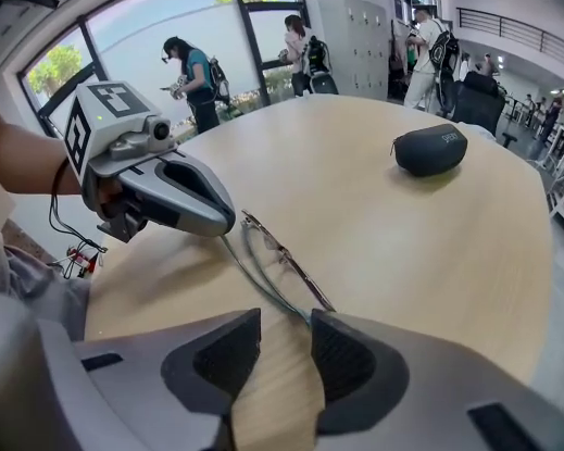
Is point column 397, row 98 or is point column 329, row 287 the farther one from the camera? Answer: Point column 397, row 98.
What depth would a depth sensor at the camera report for point column 299, row 176? Answer: About 9.9 inches.
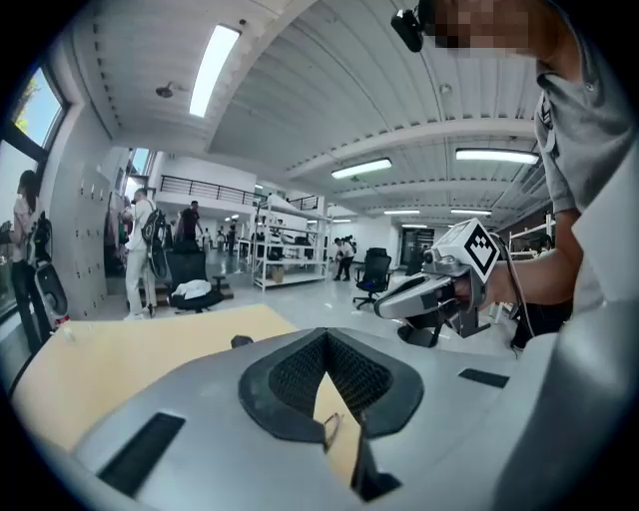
Is point column 389, row 302 or is point column 304, row 162 the farther one from the camera? Answer: Point column 304, row 162.
What depth would a depth sensor at the camera report for point column 240, row 333? Answer: About 19.1 inches.
